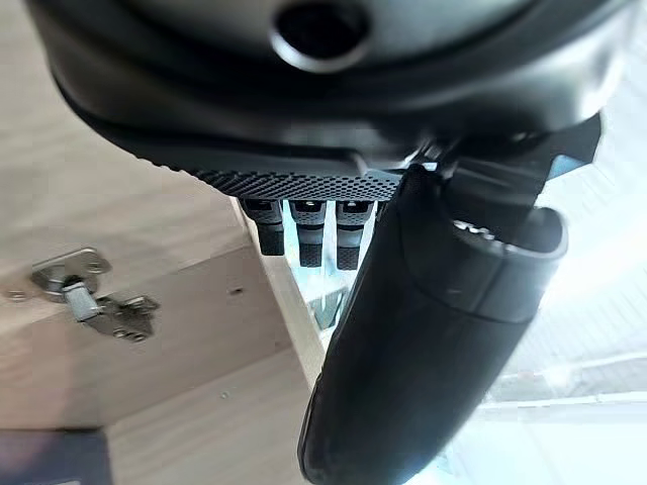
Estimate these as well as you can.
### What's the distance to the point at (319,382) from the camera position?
about 3.3 inches

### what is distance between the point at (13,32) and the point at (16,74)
about 0.5 inches

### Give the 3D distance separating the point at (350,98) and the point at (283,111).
about 0.4 inches

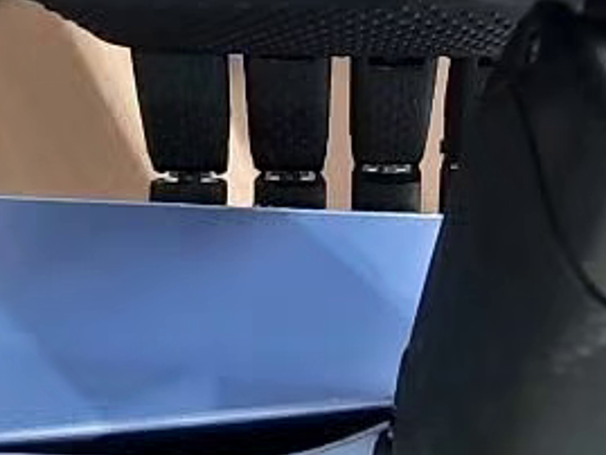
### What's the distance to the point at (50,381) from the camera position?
about 4.2 inches

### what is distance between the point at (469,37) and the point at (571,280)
about 2.3 inches

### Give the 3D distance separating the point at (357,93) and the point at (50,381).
about 3.0 inches

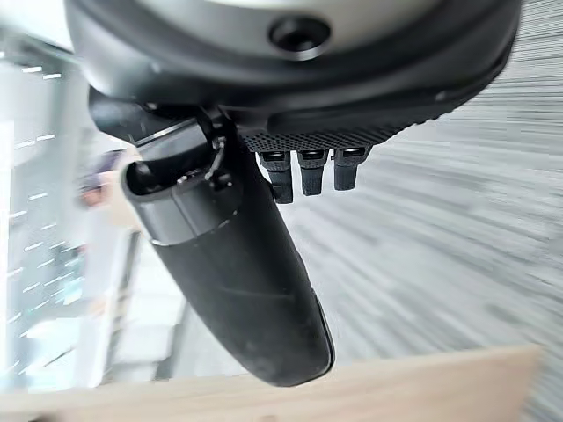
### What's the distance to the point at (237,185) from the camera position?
about 2.3 inches

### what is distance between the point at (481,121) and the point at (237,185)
about 32.6 inches

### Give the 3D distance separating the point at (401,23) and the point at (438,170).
about 31.9 inches

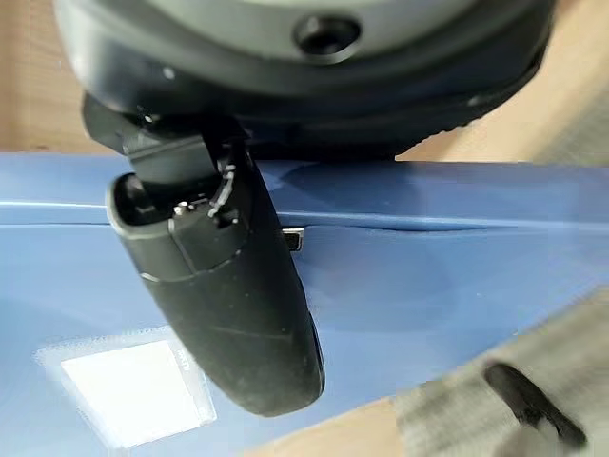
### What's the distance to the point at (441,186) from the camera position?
about 3.7 inches

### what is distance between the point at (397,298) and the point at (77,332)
about 5.0 inches

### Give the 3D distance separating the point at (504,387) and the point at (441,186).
about 27.3 inches

